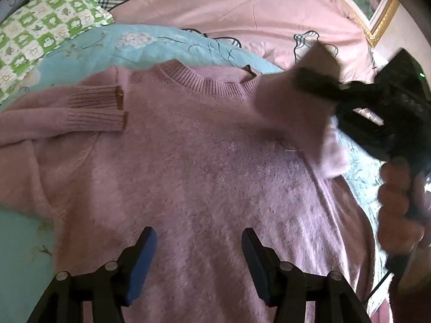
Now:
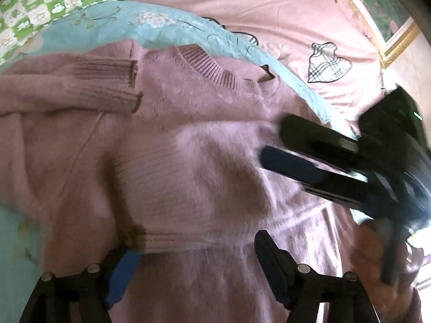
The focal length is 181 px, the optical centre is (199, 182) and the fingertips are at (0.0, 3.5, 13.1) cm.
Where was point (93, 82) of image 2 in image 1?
[87, 109]
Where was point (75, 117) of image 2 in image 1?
[76, 139]
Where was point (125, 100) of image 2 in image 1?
[114, 121]
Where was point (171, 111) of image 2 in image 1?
[158, 123]
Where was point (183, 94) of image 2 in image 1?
[168, 107]
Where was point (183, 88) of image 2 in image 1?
[167, 101]
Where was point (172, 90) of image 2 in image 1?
[157, 104]
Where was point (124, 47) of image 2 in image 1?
[110, 74]
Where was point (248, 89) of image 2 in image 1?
[230, 92]
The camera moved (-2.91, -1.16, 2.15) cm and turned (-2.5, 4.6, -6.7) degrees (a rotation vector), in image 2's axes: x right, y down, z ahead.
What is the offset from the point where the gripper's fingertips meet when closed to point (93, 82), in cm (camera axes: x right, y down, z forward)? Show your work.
Same point in image 1: (87, 109)
Lens distortion: too large to triangulate
Depth ≈ 12.1 cm
Right of the camera ≈ -9.2 cm
Down from the camera ≈ -8.8 cm
Offset = (right, down, depth) − fingertips = (-9.2, -8.8, 12.1) − (0.0, 3.5, 13.1) = (-9.2, -12.3, -1.0) cm
Is that point where the fingertips would close? no
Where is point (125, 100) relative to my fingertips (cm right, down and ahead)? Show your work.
Same point in image 1: (114, 121)
Lens distortion: too large to triangulate
Depth ≈ 13.3 cm
Right of the camera ≈ -6.3 cm
Down from the camera ≈ -7.0 cm
Offset = (right, down, depth) − fingertips = (-6.3, -7.0, 13.3) − (0.0, 3.5, 13.1) = (-6.3, -10.5, 0.2) cm
Is that point where the fingertips would close? no
